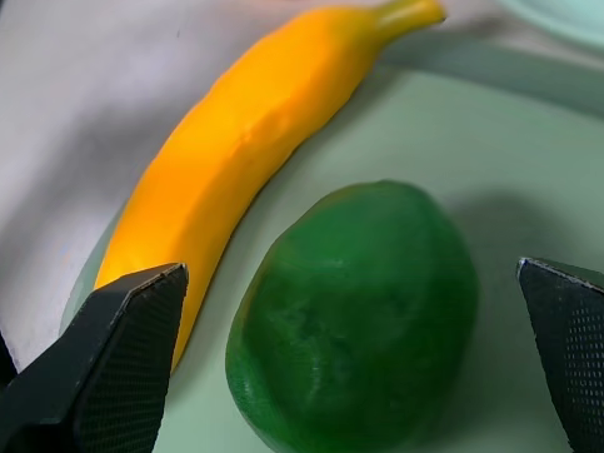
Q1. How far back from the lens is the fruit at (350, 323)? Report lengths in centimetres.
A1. roughly 10 centimetres

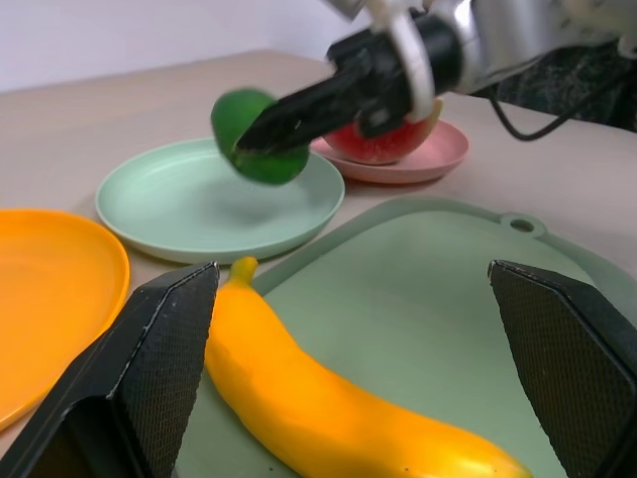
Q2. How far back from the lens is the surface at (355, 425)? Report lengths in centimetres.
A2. roughly 14 centimetres

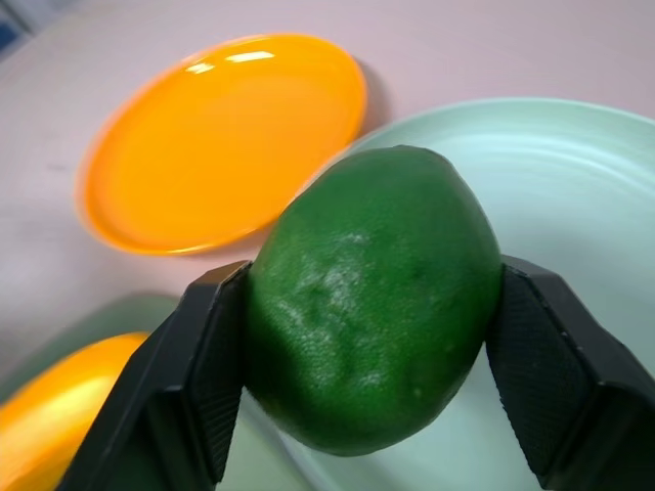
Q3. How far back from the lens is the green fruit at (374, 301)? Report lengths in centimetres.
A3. roughly 7 centimetres

